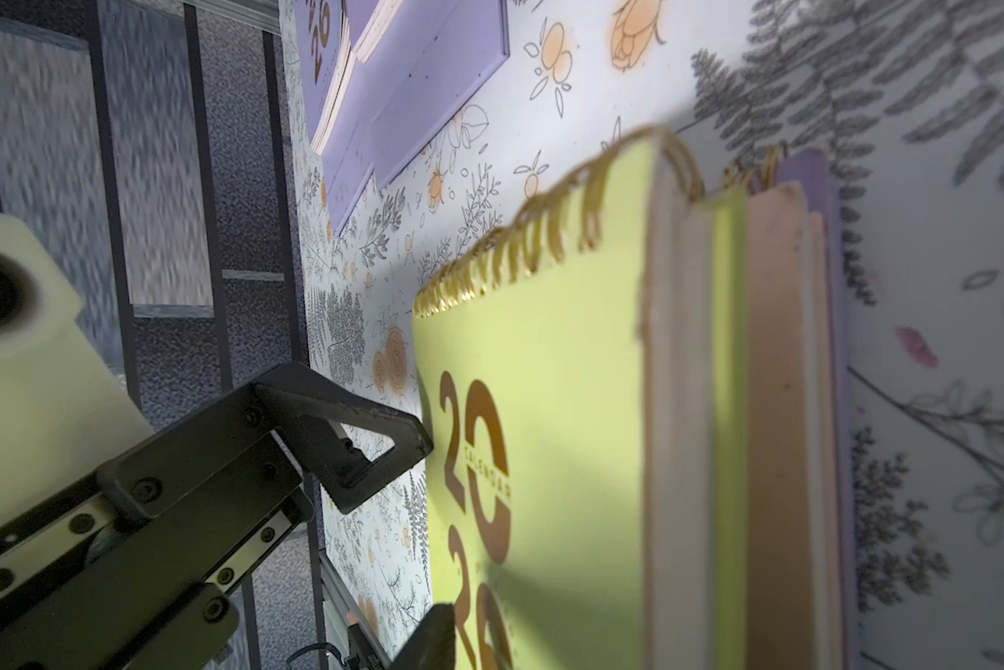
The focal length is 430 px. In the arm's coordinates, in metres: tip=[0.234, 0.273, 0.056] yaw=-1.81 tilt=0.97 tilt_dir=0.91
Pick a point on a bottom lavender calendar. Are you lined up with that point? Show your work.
Bottom lavender calendar: pixel (834, 328)
Where the gripper would land if it went straight down: (548, 626)
Gap right in the image ≈ 0.036 m
Gap up in the image ≈ 0.061 m
Image right, in the arm's axes = (cos(yaw), sin(yaw)) = (cos(-1.81), sin(-1.81)) = (-0.237, -0.972)
Image up, in the arm's axes = (-sin(yaw), cos(yaw)) = (0.972, -0.237)
Move = gap right * image right + gap up * image up = 0.036 * (-0.237, -0.972) + 0.061 * (0.972, -0.237) = (0.051, -0.049) m
Goal = tip + move = (0.234, 0.273) + (0.051, -0.049) = (0.285, 0.224) m
Length of the move = sqrt(0.051^2 + (-0.049)^2) = 0.071 m
Lined up (within 0.02 m)? 0.071 >= 0.02, so no
